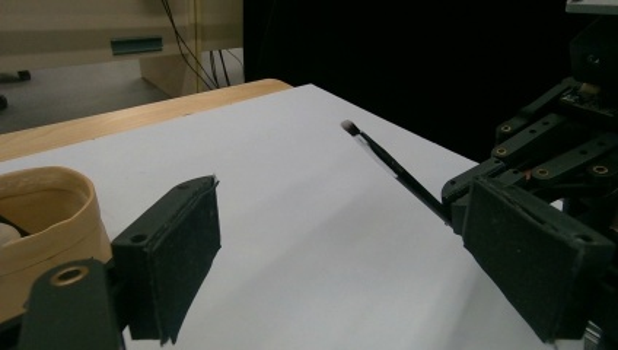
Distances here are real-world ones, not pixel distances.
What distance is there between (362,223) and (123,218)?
0.230 meters

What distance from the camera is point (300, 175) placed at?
38.3cm

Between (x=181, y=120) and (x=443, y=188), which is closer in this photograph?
(x=443, y=188)

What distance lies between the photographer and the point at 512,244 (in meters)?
0.077

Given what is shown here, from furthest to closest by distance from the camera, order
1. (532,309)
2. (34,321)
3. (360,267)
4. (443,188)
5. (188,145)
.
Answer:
(188,145) → (360,267) → (443,188) → (532,309) → (34,321)

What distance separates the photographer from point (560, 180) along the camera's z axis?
0.497 ft

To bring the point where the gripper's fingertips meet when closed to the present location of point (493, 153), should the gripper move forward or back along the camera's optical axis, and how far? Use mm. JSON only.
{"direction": "forward", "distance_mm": 65}

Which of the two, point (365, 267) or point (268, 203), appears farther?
point (268, 203)

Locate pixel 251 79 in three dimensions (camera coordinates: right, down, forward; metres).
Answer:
(-0.283, -0.466, 1.539)

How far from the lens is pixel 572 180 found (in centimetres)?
15.2

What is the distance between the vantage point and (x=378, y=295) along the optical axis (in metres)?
0.265

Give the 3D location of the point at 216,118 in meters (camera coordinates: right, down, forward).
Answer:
(-0.135, -0.082, 0.459)

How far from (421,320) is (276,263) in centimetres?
12.7

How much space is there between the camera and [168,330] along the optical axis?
0.227 feet

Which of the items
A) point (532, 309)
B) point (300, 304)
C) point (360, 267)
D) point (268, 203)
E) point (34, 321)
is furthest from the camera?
point (268, 203)

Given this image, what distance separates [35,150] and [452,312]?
0.475 m

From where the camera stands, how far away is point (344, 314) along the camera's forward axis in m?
0.246

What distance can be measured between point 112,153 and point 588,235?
0.405 m

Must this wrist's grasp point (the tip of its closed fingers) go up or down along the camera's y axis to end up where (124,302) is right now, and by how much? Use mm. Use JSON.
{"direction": "down", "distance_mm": 18}

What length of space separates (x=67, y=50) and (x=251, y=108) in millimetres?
1111

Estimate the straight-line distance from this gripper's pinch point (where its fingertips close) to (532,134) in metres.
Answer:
0.137

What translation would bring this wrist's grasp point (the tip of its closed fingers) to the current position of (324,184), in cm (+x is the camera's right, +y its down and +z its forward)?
(0.8, 0.4, 26.3)

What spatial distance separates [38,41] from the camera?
1102 millimetres

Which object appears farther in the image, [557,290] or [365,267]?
[365,267]

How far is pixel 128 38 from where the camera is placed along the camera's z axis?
1310 mm

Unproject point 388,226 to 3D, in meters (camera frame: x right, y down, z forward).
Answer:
(0.084, 0.055, 0.335)

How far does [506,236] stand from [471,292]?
0.242m
